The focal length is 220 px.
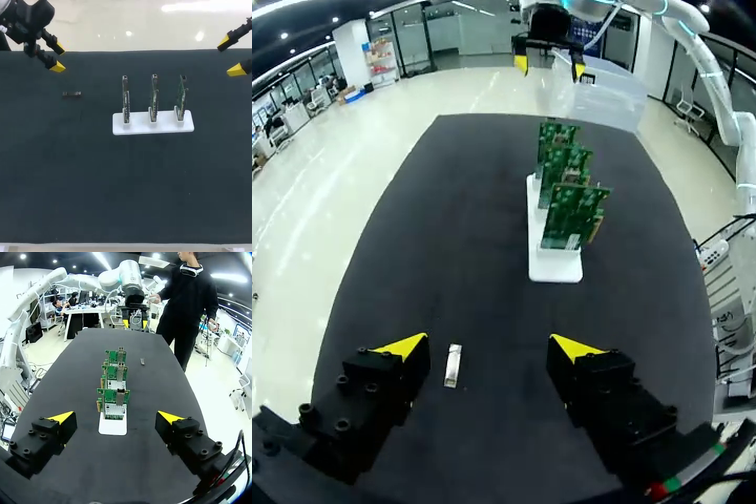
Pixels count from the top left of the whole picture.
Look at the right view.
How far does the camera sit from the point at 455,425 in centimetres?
20.8

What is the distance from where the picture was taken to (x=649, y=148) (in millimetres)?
2115

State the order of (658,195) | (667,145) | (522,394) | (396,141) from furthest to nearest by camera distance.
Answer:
(667,145) → (396,141) → (658,195) → (522,394)

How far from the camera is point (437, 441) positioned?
192mm

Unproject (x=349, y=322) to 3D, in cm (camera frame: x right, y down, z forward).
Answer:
(-24.2, 11.1, 27.1)

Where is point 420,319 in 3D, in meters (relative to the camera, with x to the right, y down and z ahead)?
(-0.116, 0.094, 0.283)

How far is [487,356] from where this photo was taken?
258mm

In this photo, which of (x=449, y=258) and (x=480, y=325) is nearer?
(x=480, y=325)

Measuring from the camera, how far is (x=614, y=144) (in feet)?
1.806

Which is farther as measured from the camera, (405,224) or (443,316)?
(405,224)

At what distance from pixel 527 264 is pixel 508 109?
275.7 centimetres

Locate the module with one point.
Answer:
[454, 367]

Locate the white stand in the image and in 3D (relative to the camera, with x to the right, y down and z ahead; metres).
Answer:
(555, 262), at (0.078, 0.016, 0.324)

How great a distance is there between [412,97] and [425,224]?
395.3 cm

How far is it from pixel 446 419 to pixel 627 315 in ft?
0.944

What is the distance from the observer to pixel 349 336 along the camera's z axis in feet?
0.854

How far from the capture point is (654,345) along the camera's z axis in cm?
25.4

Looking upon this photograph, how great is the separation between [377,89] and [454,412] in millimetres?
6411

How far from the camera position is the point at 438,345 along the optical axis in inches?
10.43
